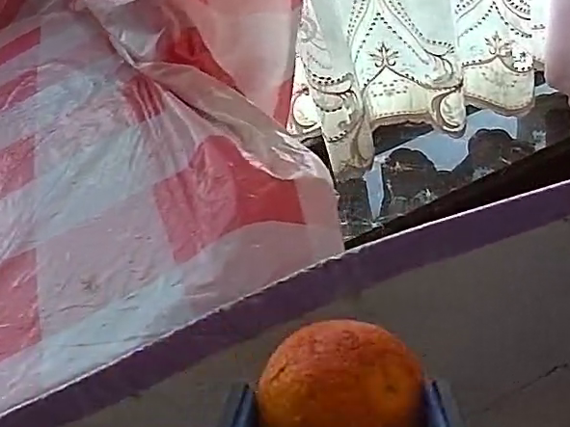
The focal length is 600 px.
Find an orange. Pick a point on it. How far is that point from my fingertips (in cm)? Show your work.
Where the fingertips would meet: at (348, 418), depth ≈ 12.9 cm
Orange: at (342, 405), depth ≈ 10.8 cm
Ahead = object depth − fingertip depth = 10.8 − 12.9 = -2.1 cm
Right of the fingertips ≈ -0.1 cm
Down from the fingertips ≈ -0.9 cm
Straight-line distance = √(ahead² + right² + down²) = √((-2.1)² + (-0.1)² + (-0.9)²) = 2.3 cm
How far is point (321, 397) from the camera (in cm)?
10.9
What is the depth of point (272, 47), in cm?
35.5
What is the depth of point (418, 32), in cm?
98.7
